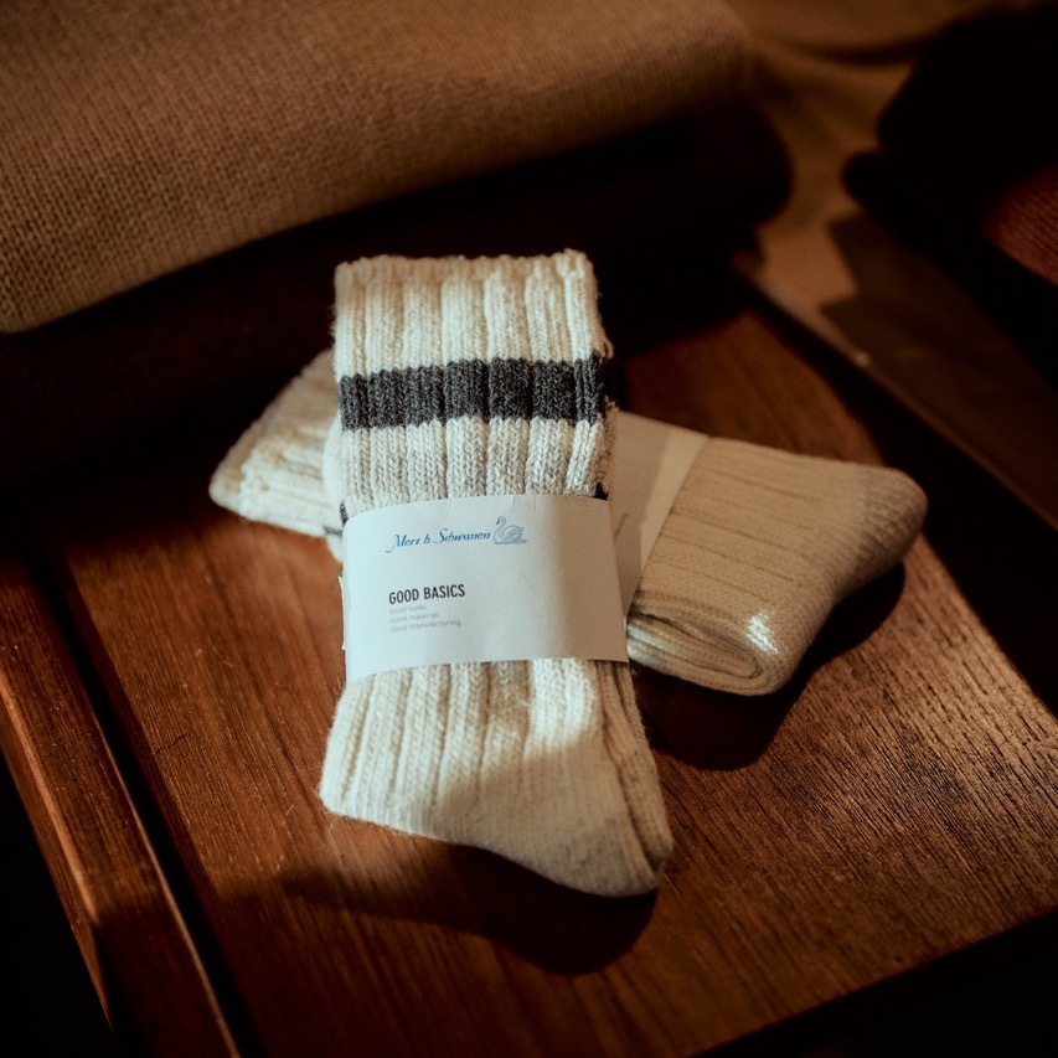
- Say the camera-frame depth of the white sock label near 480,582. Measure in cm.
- 46.4 cm
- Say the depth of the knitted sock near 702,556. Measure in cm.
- 49.6 cm
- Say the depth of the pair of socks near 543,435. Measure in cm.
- 48.0 cm
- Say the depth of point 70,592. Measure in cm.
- 52.3 cm
